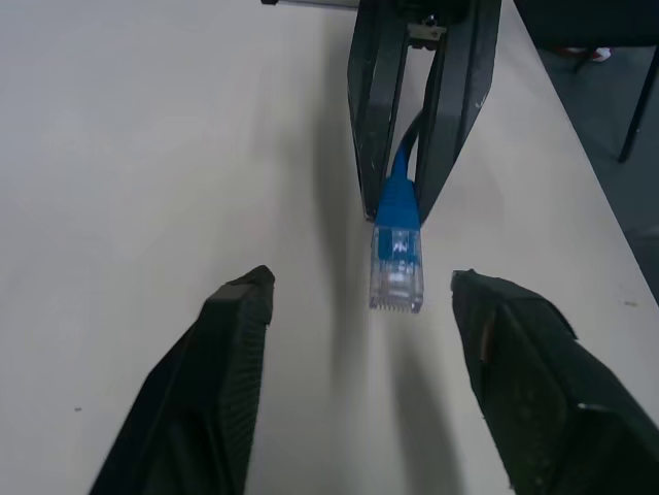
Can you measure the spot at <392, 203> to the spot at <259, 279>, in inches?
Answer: That's roughly 1.6 inches.
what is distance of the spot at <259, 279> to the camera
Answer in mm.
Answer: Looks like 101 millimeters.
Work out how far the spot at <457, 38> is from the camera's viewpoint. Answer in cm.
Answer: Maybe 11.2 centimeters.
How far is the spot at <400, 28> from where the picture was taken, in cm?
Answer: It's roughly 11.4 centimeters from the lens.
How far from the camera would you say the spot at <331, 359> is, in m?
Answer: It's 0.137 meters away.
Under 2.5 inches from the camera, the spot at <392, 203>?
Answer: no
